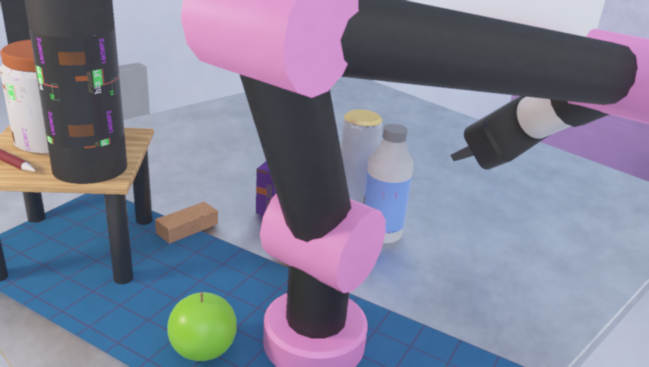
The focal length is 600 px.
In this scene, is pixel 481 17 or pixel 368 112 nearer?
pixel 481 17

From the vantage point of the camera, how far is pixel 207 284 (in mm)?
677

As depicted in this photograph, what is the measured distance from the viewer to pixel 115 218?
0.626m

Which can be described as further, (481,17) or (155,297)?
(155,297)

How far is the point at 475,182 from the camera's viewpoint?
37.86 inches

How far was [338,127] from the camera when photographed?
1.124 m

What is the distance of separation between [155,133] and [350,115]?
39.9cm

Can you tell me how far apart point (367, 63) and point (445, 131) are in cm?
76.6

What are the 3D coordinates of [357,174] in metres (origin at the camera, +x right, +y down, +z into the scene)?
(0.045, -0.012, 0.831)

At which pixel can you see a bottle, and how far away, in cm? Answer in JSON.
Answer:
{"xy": [389, 180], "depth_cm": 74.0}

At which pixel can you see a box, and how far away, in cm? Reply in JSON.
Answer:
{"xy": [186, 222], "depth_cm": 74.9}

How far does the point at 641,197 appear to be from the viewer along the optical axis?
957 millimetres

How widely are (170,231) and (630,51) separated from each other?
0.540 metres

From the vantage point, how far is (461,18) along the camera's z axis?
1.454 ft

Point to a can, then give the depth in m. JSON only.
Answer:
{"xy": [359, 147], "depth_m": 0.812}

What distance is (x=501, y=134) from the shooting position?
67.9 cm

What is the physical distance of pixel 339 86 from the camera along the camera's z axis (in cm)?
133.7

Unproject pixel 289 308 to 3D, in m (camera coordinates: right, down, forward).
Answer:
(-0.033, 0.119, 0.565)

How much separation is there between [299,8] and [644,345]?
5.633 feet
